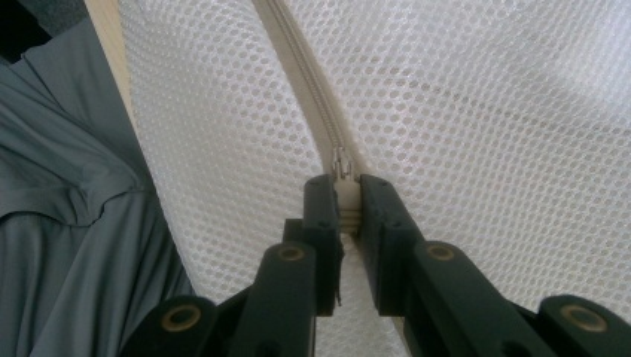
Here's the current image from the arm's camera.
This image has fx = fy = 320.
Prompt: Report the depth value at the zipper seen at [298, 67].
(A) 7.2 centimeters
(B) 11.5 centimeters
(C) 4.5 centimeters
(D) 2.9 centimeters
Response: B

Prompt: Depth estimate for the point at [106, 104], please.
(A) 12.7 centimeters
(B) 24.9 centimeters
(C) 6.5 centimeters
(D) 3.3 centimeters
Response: B

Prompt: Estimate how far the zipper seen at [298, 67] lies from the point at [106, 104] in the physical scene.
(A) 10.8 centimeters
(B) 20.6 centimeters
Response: B

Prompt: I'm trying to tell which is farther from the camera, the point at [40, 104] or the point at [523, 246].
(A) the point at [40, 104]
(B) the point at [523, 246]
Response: A

